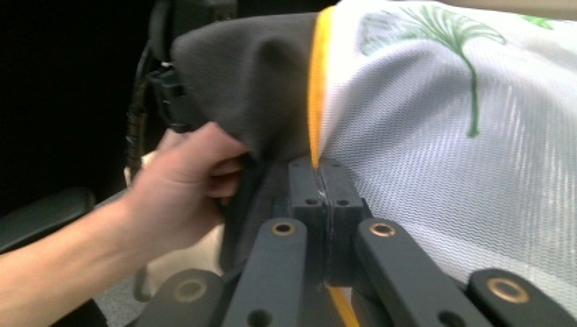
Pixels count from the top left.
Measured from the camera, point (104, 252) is 19.0 cm away.
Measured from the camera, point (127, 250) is 19.3 cm away.
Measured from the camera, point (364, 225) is 7.2 cm away.
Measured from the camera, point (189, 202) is 17.6 cm away.
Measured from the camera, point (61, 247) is 18.7 cm away.
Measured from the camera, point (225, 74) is 11.8 cm away.
